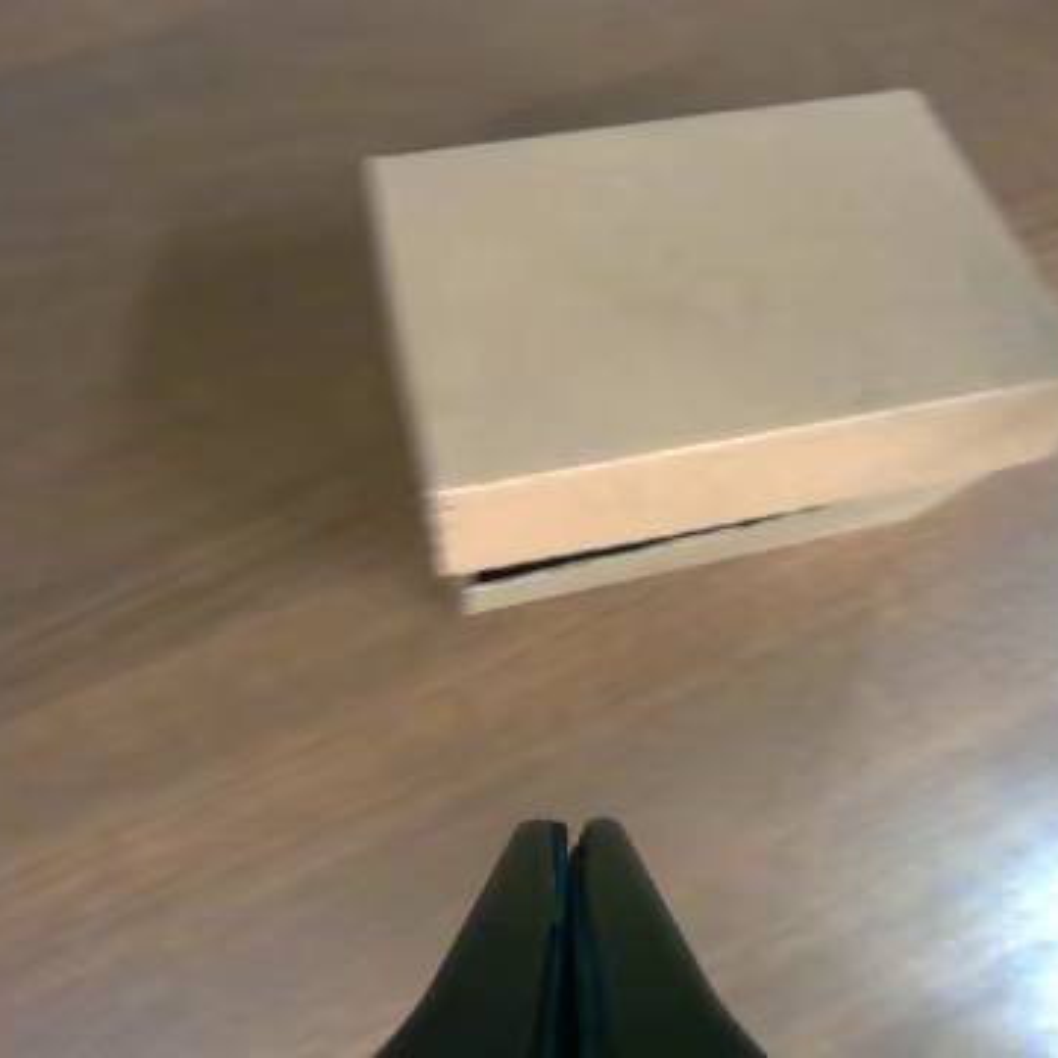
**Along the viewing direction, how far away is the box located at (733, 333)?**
28 centimeters.

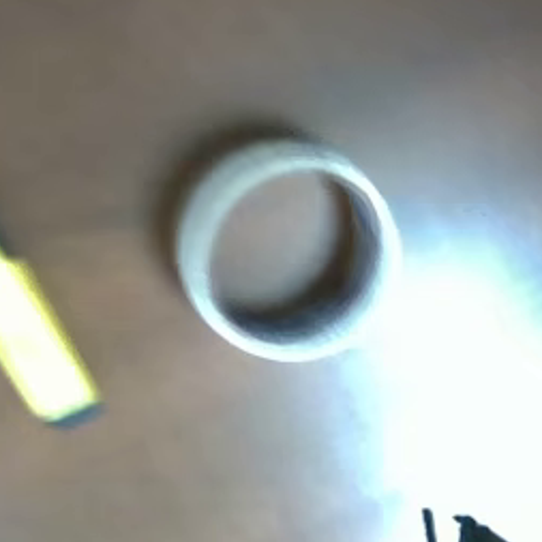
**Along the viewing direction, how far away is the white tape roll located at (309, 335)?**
32 centimeters.

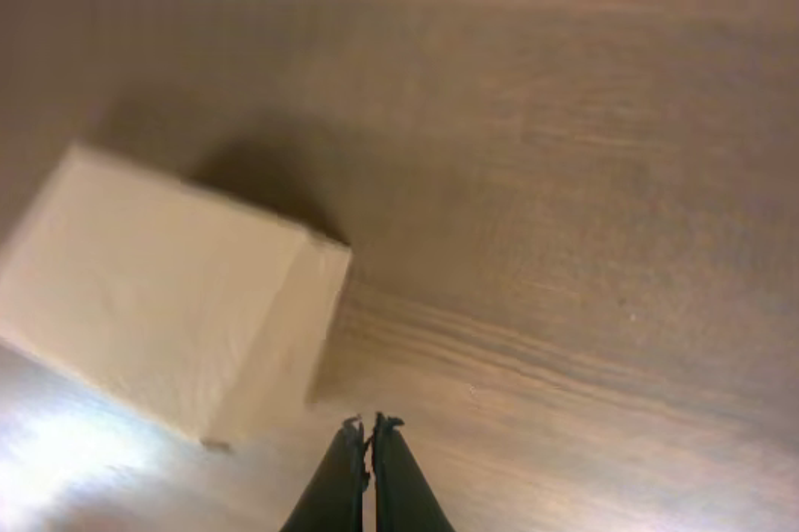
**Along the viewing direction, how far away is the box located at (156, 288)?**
31 centimeters.

